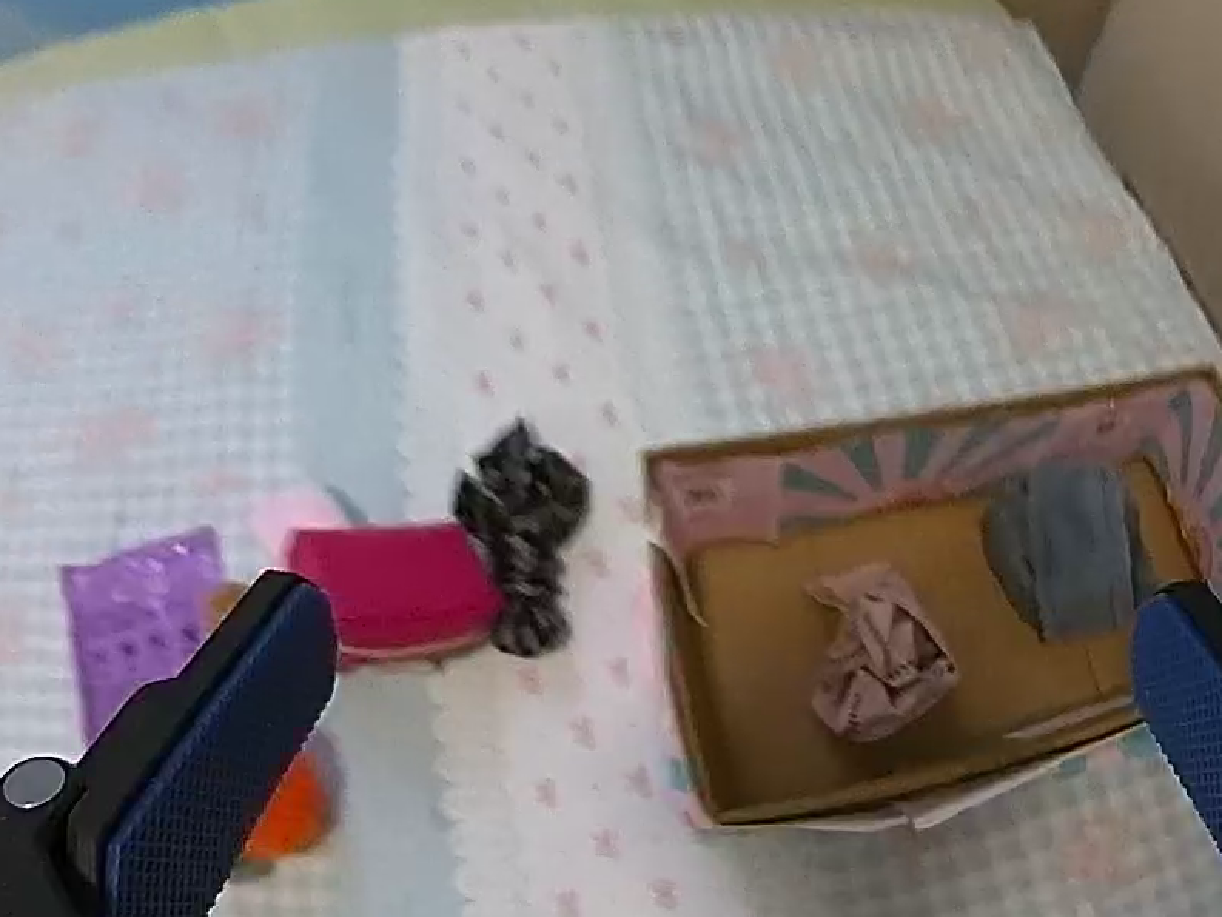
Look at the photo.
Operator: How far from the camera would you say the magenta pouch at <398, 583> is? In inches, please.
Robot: The magenta pouch at <398, 583> lies at roughly 15.7 in from the camera.
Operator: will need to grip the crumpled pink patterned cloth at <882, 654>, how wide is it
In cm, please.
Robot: To fit around the crumpled pink patterned cloth at <882, 654>, the fingers should spread 5.9 cm.
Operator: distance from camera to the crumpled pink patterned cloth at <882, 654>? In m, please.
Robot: From the lens, the crumpled pink patterned cloth at <882, 654> is about 0.398 m away.
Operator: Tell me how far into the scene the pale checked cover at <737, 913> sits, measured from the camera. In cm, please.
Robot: From where the picture was taken, the pale checked cover at <737, 913> is about 37.1 cm away.
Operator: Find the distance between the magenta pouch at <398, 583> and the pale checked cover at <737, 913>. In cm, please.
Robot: From the magenta pouch at <398, 583> to the pale checked cover at <737, 913> it is 21.6 cm.
